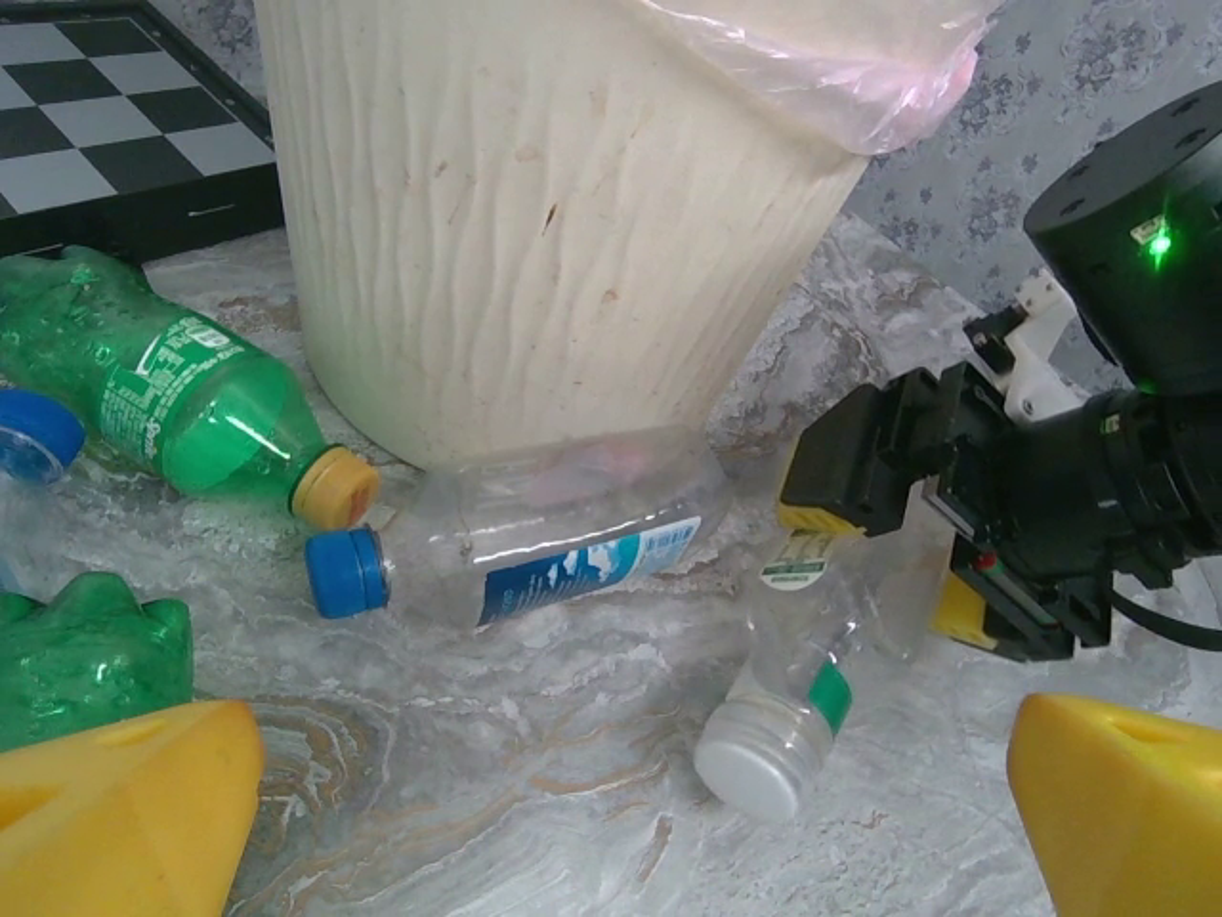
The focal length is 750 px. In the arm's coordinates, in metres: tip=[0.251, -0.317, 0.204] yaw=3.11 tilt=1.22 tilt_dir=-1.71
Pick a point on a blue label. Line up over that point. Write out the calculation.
Blue label: at (548, 581)
Where the gripper would land: below the image
Gap right in the image ≈ 0.010 m
Gap up in the image ≈ 0.117 m
Image right, in the arm's axes = (cos(yaw), sin(yaw)) = (cos(3.11), sin(3.11)) = (-1.000, 0.032)
Image up, in the arm's axes = (-sin(yaw), cos(yaw)) = (-0.032, -1.000)
Move = gap right × image right + gap up × image up = 0.010 × (-1.000, 0.032) + 0.117 × (-0.032, -1.000) = (-0.014, -0.117) m
New position = tip + move = (0.251, -0.317) + (-0.014, -0.117) = (0.237, -0.434) m
Length of the move = √((-0.014)² + (-0.117)²) = 0.118 m
Lined up before moving (within 0.02 m)? 0.118 ≥ 0.02, so no
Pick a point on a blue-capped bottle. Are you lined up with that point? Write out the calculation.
Blue-capped bottle: at (506, 535)
Where the gripper would land: below the image
Gap right in the image ≈ -0.008 m
Gap up in the image ≈ 0.123 m
Image right, in the arm's axes = (cos(yaw), sin(yaw)) = (cos(3.11), sin(3.11)) = (-1.000, 0.032)
Image up, in the arm's axes = (-sin(yaw), cos(yaw)) = (-0.032, -1.000)
Move = gap right × image right + gap up × image up = -0.008 × (-1.000, 0.032) + 0.123 × (-0.032, -1.000) = (0.004, -0.123) m
New position = tip + move = (0.251, -0.317) + (0.004, -0.123) = (0.255, -0.440) m
Length of the move = √(0.004² + (-0.123)²) = 0.123 m
Lined up (within 0.02 m)? 0.123 ≥ 0.02, so no
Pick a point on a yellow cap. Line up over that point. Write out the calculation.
Yellow cap: at (337, 488)
Where the gripper would land: below the image
Gap right in the image ≈ -0.070 m
Gap up in the image ≈ 0.140 m
Image right, in the arm's axes = (cos(yaw), sin(yaw)) = (cos(3.11), sin(3.11)) = (-1.000, 0.032)
Image up, in the arm's axes = (-sin(yaw), cos(yaw)) = (-0.032, -1.000)
Move = gap right × image right + gap up × image up = -0.070 × (-1.000, 0.032) + 0.140 × (-0.032, -1.000) = (0.066, -0.142) m
New position = tip + move = (0.251, -0.317) + (0.066, -0.142) = (0.317, -0.459) m
Length of the move = √(0.066² + (-0.142)²) = 0.157 m
Lined up before moving (within 0.02 m)? 0.157 ≥ 0.02, so no
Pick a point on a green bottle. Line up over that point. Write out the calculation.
Green bottle: at (184, 396)
Where the gripper would land: below the image
Gap right in the image ≈ -0.128 m
Gap up in the image ≈ 0.156 m
Image right, in the arm's axes = (cos(yaw), sin(yaw)) = (cos(3.11), sin(3.11)) = (-1.000, 0.032)
Image up, in the arm's axes = (-sin(yaw), cos(yaw)) = (-0.032, -1.000)
Move = gap right × image right + gap up × image up = -0.128 × (-1.000, 0.032) + 0.156 × (-0.032, -1.000) = (0.123, -0.160) m
New position = tip + move = (0.251, -0.317) + (0.123, -0.160) = (0.374, -0.477) m
Length of the move = √(0.123² + (-0.160)²) = 0.202 m
Lined up before moving (within 0.02 m)? 0.202 ≥ 0.02, so no
